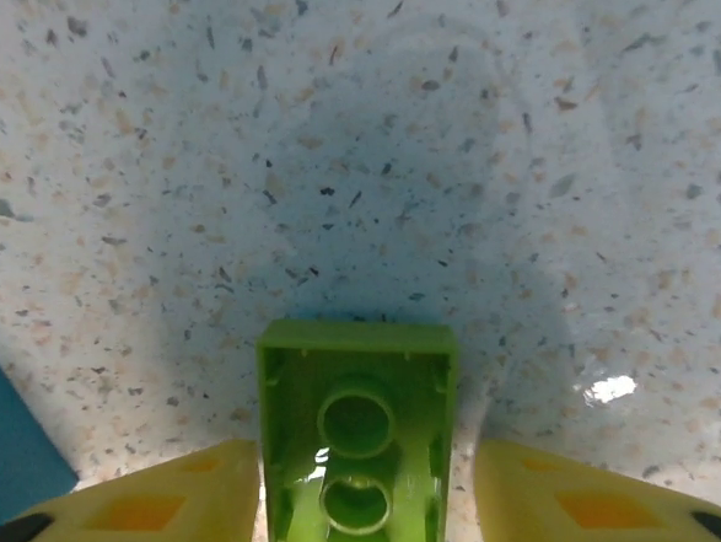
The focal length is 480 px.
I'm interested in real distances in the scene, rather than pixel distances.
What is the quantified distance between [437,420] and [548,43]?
63mm

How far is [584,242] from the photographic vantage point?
81 millimetres

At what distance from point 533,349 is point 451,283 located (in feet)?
0.07

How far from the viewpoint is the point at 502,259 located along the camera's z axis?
0.272 feet

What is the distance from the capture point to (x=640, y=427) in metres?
0.09

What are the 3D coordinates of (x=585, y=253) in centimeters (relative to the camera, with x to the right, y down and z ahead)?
(3.8, -0.3, 8.1)

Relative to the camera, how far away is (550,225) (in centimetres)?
8.1

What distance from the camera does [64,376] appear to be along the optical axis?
0.10 m

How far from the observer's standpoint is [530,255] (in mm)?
82

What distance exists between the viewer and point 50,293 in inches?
3.58

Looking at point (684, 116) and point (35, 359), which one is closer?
point (684, 116)

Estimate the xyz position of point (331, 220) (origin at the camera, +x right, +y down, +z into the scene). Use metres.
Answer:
(-0.005, -0.009, 0.083)

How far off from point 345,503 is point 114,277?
0.196ft

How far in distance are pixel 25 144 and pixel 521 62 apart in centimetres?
8.5

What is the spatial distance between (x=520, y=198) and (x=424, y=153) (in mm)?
18

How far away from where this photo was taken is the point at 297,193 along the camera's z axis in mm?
82

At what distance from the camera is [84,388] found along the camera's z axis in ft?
0.32

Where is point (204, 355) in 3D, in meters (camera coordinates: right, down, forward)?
(-0.030, 0.016, 0.092)

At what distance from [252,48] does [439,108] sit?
0.03m

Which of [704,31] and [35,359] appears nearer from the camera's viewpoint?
[704,31]
